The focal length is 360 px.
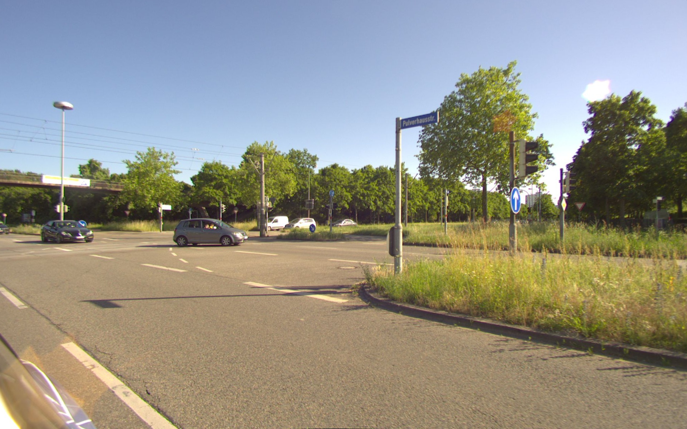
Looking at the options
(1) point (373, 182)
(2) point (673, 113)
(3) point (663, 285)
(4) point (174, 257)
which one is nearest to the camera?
(3) point (663, 285)

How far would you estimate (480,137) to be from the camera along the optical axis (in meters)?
27.2

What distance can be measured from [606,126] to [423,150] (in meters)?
15.3

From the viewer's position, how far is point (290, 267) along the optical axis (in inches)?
435

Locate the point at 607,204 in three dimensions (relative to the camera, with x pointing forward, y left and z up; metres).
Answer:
(41.40, -31.26, 1.01)

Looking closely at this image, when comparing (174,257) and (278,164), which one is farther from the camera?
(278,164)

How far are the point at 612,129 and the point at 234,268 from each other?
30.9 meters

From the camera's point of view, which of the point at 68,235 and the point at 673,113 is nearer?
the point at 68,235

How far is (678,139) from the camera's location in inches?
1371

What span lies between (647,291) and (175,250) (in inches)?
746

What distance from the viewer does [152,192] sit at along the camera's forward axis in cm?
4527

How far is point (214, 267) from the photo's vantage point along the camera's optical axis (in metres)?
11.2

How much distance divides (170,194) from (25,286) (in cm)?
4501

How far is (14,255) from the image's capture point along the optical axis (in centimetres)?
1649

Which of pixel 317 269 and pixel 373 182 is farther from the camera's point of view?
pixel 373 182

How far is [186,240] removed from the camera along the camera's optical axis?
2019 centimetres

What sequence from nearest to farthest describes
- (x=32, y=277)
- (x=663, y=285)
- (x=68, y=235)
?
(x=663, y=285) < (x=32, y=277) < (x=68, y=235)

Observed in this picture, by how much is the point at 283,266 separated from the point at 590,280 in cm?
805

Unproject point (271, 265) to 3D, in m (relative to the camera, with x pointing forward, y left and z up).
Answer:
(11.68, 2.19, -1.65)

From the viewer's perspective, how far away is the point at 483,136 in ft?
86.0

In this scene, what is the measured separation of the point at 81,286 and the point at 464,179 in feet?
99.9

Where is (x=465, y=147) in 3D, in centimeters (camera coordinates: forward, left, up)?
(2786, -993, 501)

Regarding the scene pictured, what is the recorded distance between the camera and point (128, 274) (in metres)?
10.1
